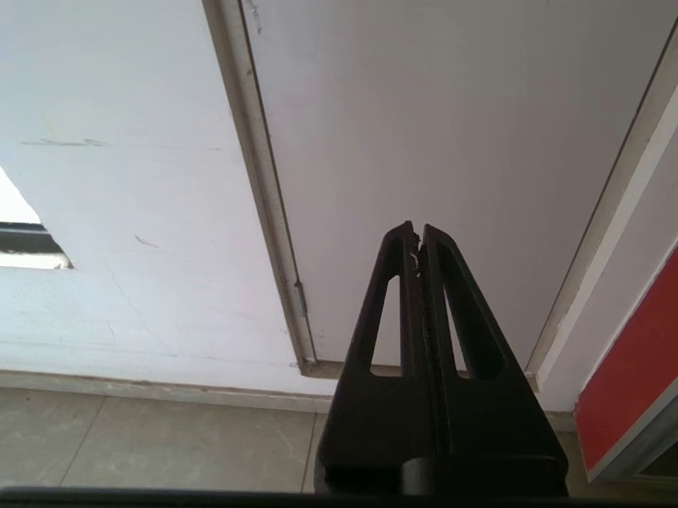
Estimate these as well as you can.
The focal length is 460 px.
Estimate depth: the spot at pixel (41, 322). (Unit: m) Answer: 1.109
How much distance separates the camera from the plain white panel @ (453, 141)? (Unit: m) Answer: 0.637
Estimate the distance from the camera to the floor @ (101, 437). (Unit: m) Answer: 1.240
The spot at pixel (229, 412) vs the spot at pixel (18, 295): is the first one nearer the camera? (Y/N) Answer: N
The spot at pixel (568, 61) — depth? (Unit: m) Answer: 0.535
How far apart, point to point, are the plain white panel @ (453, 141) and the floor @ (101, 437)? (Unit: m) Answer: 1.173
